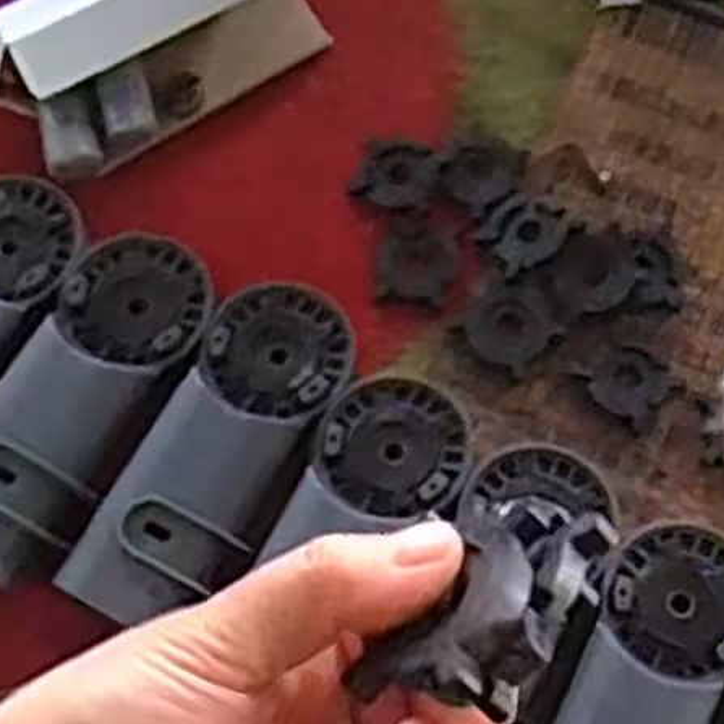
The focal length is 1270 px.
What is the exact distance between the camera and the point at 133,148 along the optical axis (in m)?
0.610

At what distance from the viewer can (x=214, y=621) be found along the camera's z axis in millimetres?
250

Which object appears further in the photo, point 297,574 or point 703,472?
point 703,472

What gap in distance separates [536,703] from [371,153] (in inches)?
10.80

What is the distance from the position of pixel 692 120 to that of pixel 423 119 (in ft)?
0.428

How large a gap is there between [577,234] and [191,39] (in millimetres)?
205

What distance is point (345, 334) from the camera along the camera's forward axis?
55.9cm

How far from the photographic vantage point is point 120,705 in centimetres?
24.5

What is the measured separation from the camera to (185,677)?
24.6 cm

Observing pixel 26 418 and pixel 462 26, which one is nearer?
pixel 26 418

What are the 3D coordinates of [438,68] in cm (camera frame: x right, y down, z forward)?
(3.8, -14.5, 62.7)

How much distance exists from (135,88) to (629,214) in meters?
0.238

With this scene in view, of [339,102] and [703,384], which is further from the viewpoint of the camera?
[339,102]

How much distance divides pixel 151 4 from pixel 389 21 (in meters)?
0.120

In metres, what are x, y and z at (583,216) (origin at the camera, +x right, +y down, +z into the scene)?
(0.102, -0.067, 0.576)

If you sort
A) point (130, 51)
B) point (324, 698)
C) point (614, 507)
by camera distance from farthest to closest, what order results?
point (130, 51) > point (614, 507) > point (324, 698)

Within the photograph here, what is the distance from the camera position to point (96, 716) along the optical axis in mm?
245

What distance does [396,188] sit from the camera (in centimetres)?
60.6

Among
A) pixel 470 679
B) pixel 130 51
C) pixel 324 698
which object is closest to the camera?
pixel 470 679

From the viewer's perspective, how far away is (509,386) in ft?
1.867

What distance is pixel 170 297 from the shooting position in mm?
570

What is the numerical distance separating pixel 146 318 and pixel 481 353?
5.86 inches

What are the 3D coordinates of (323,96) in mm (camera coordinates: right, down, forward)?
(-18, -130, 625)
